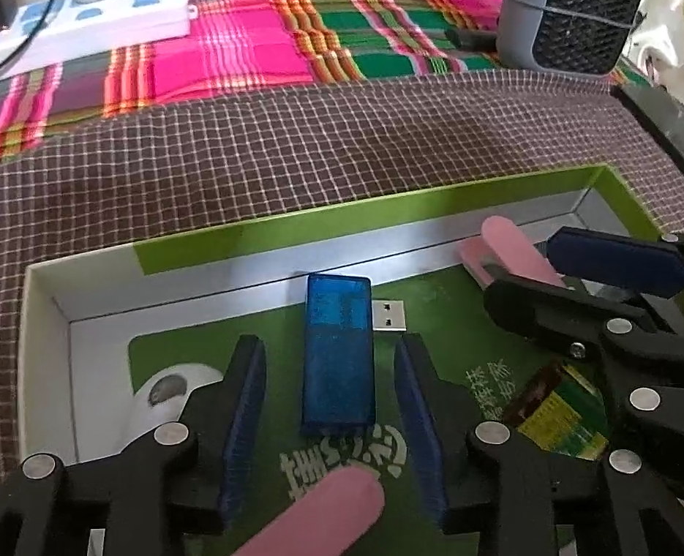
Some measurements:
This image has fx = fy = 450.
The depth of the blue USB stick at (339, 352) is 13.6 cm.
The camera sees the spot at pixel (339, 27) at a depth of 28.8 cm.
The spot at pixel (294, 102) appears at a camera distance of 22.2 cm.
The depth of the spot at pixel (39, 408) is 10.1 cm.
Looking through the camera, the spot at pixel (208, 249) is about 13.8 cm away.
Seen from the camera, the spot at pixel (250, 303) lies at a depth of 15.7 cm.
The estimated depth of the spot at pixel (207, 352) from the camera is 14.5 cm.
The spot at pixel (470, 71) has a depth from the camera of 26.3 cm.
